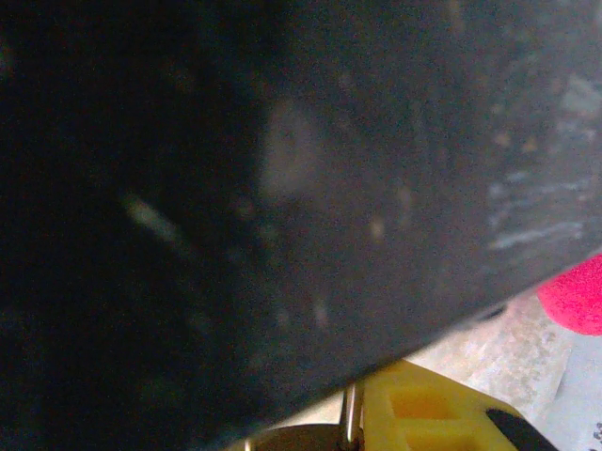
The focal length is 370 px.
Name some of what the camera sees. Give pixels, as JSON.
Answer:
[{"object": "silver shackle", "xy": [350, 413]}]

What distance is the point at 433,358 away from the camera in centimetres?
21.4

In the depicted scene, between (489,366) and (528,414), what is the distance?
0.566 ft

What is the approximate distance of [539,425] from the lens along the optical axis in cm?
42.9

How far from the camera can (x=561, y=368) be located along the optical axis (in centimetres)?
43.6

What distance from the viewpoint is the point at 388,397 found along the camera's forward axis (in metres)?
0.071

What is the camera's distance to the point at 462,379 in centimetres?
25.0

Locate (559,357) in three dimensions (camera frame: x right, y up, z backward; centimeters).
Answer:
(30.0, -14.7, -41.5)

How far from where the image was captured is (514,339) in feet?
0.989

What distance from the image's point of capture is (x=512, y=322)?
287mm

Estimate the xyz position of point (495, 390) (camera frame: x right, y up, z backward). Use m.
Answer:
(0.164, -0.132, -0.299)

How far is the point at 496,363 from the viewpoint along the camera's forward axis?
28.6 cm
